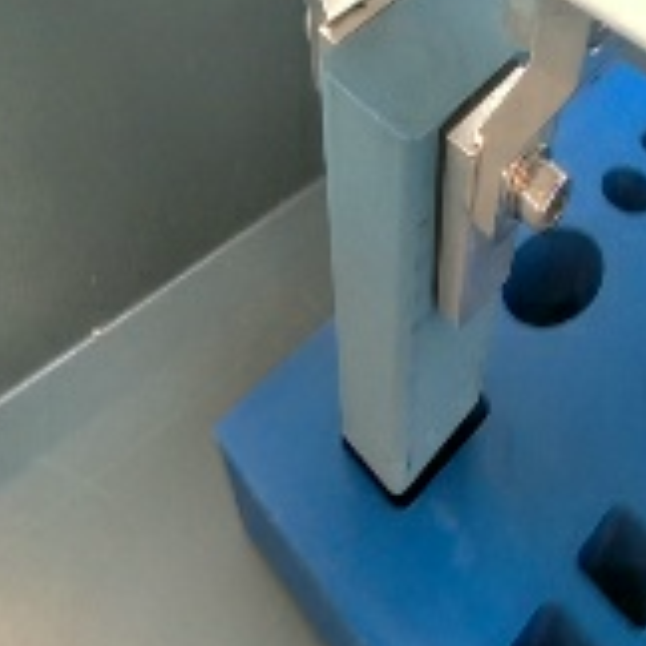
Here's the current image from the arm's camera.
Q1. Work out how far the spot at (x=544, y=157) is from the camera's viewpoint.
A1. about 10.9 centimeters

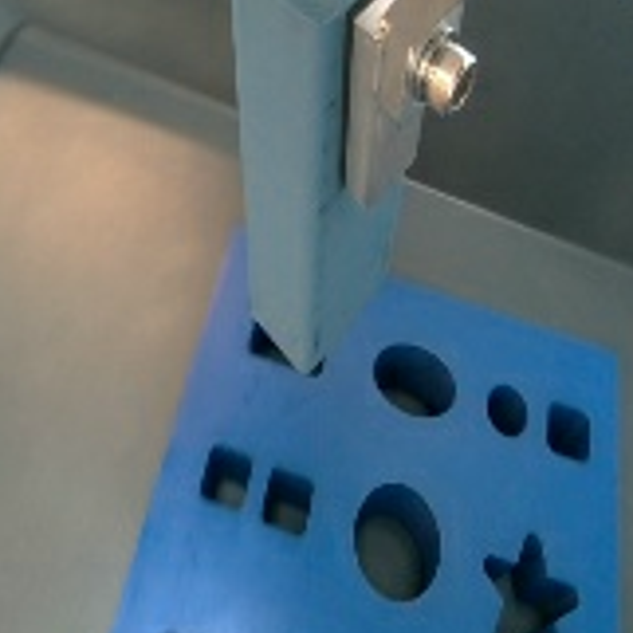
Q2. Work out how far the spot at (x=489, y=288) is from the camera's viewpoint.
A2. about 42.5 centimeters

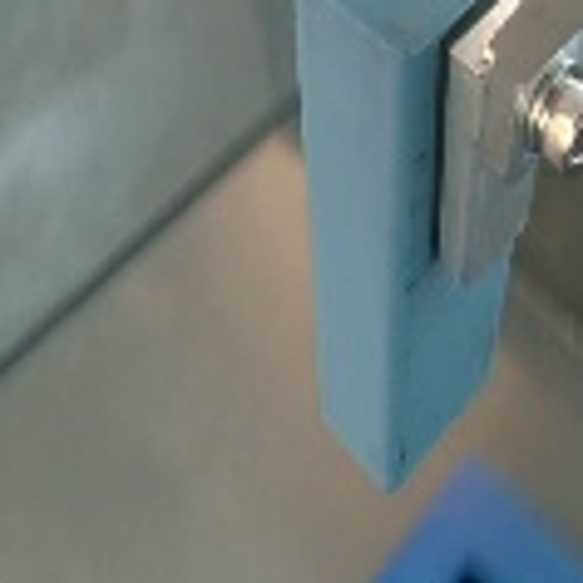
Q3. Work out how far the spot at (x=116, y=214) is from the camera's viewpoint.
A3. about 51.3 centimeters

